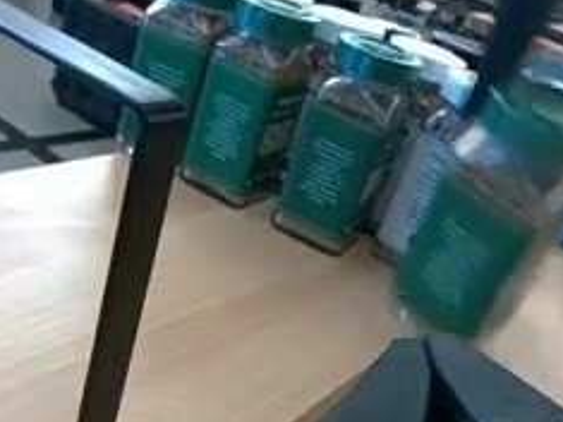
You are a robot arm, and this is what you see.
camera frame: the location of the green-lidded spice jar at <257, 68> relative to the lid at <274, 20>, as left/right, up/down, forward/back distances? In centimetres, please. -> Left 1 cm; down 2 cm; forward 1 cm.
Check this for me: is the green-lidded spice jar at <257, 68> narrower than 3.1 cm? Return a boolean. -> False
